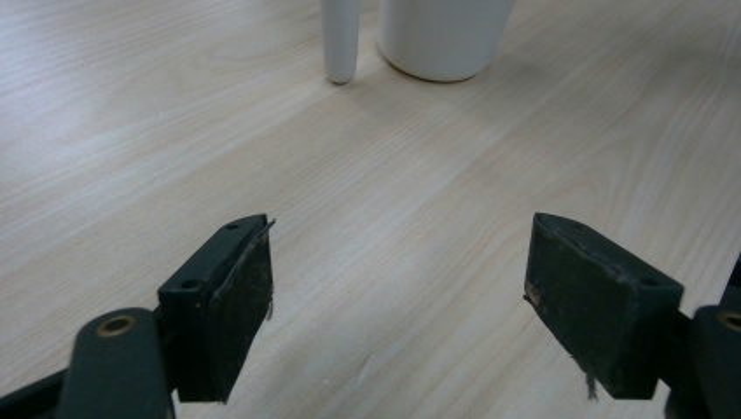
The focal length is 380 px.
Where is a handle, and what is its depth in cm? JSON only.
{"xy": [343, 37], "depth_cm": 18.8}
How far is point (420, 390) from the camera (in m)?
0.122
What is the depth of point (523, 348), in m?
0.133
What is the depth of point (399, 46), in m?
0.212
